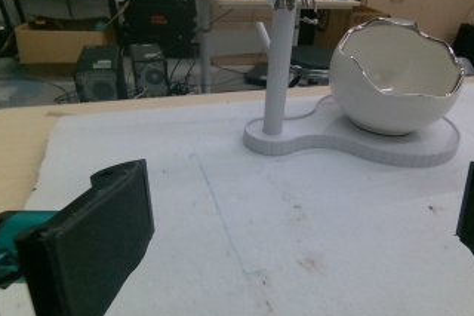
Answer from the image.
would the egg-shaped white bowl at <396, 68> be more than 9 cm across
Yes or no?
Yes
